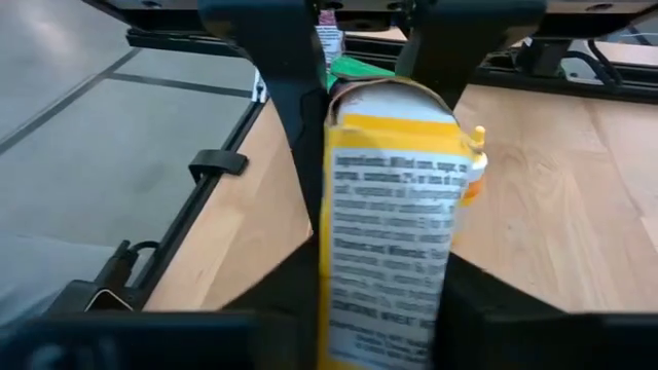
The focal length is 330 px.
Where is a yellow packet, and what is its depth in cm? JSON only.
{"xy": [401, 153], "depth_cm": 6.9}
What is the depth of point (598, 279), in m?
0.277
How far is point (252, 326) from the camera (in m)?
0.036
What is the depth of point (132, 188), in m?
1.426
